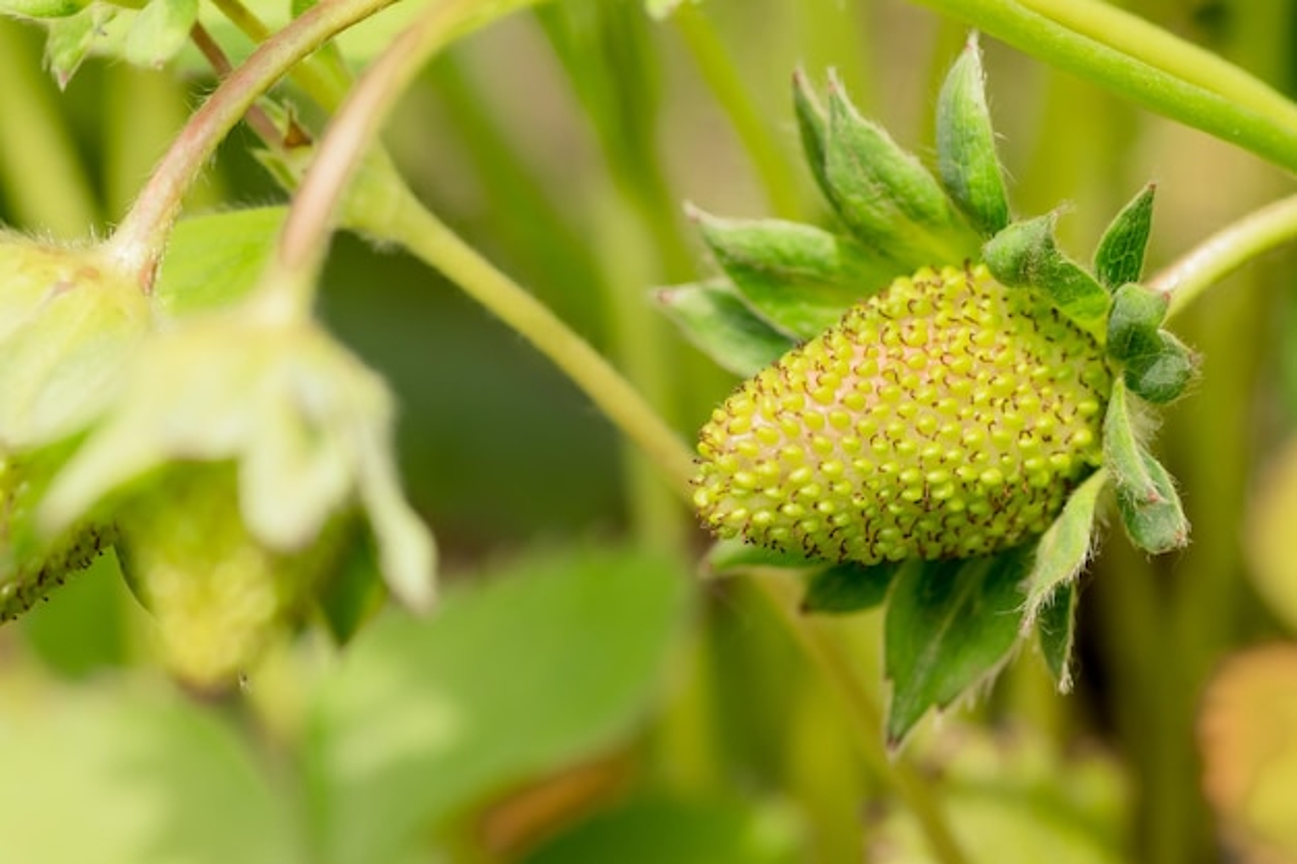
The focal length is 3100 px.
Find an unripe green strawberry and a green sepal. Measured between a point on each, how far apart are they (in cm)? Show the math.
Unripe green strawberry: at (910, 427), depth ~ 14.2 cm
Green sepal: at (970, 146), depth ~ 14.3 cm
Offset across the image ~ 1.3 cm
Depth offset = 14.3 - 14.2 = 0.1 cm
Straight-line distance = sqrt(offset across the image**2 + depth offset**2) = sqrt(1.3**2 + 0.1**2) = 1.3 cm
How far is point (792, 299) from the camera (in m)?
0.152
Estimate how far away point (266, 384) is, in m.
0.119
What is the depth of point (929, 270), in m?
0.148
